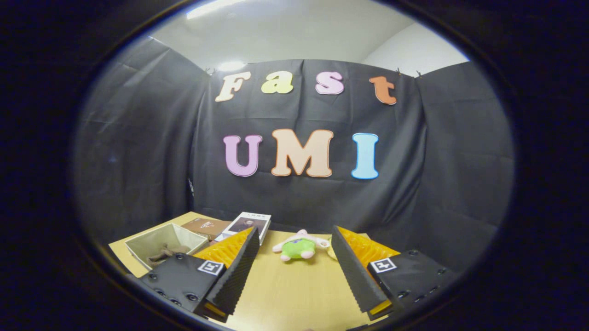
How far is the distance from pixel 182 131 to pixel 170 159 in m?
0.271

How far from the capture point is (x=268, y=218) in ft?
2.388

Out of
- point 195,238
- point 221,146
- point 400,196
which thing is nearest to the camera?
point 195,238

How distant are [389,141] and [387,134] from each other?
0.200 ft

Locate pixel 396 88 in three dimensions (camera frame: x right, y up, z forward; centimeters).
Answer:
(79.4, 77.0, 84.2)

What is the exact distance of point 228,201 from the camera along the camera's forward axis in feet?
3.384

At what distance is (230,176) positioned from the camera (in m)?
1.020

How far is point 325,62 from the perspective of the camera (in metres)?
0.881

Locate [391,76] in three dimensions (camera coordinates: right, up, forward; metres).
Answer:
(0.798, 0.934, 0.835)

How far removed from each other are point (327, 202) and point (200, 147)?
1068mm

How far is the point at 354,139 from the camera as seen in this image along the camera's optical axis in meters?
0.889

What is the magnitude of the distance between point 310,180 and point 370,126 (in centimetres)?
57.9

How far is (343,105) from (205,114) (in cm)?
108.8

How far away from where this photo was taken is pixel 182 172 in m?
0.911

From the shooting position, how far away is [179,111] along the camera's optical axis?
2.615 feet

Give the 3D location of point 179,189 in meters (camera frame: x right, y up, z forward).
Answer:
(-0.898, -0.154, 0.873)

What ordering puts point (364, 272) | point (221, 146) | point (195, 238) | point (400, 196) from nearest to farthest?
point (364, 272), point (195, 238), point (400, 196), point (221, 146)

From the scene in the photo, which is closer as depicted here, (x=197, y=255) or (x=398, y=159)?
(x=197, y=255)

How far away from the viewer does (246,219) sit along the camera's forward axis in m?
0.681

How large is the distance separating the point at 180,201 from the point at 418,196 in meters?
1.757

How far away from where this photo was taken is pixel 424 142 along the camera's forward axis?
79.9 cm

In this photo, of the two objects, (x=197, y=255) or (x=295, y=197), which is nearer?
(x=197, y=255)
